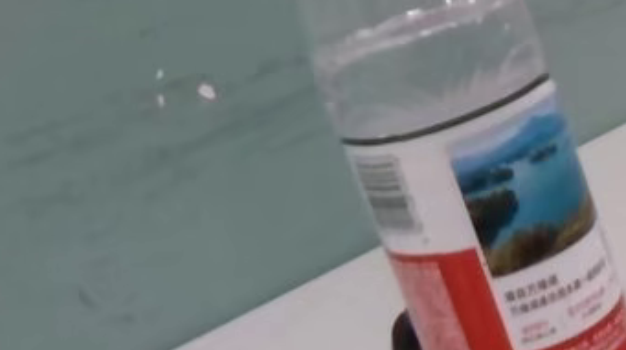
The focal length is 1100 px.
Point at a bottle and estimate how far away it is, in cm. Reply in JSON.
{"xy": [426, 57], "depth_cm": 29.9}
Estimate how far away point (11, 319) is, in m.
0.574
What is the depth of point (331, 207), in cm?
63.6
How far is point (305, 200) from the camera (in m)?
0.630
